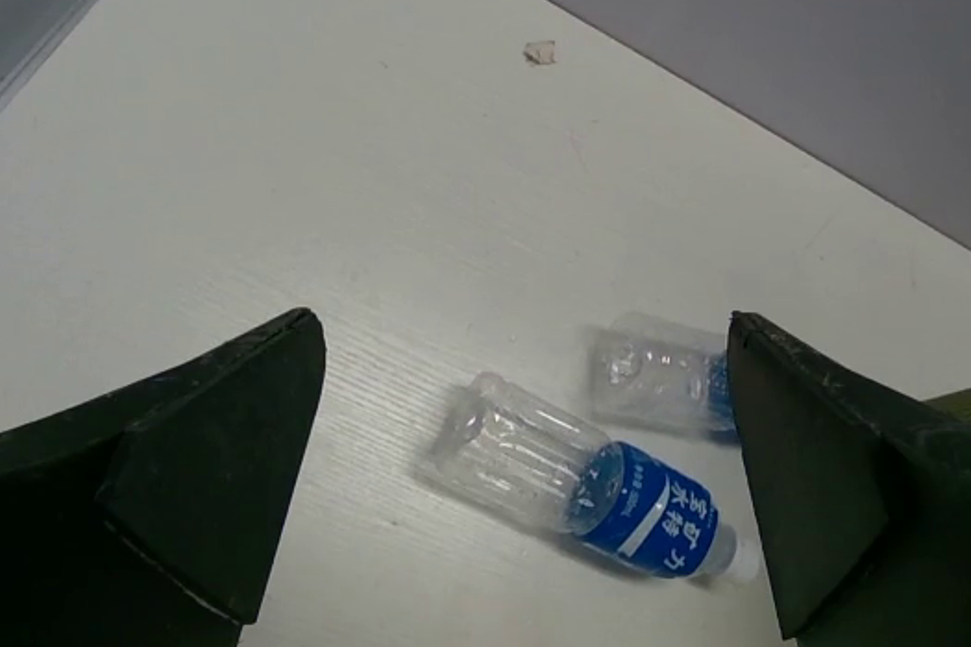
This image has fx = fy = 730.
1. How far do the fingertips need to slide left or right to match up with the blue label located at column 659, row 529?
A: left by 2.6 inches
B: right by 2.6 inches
B
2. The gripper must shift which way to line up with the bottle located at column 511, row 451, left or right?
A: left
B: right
A
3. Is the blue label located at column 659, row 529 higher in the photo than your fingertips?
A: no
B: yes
A
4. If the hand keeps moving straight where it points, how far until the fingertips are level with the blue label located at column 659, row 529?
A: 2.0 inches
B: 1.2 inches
A
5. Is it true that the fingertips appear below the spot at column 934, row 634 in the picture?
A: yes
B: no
B
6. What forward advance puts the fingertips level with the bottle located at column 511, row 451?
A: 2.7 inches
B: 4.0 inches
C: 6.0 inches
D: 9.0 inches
B
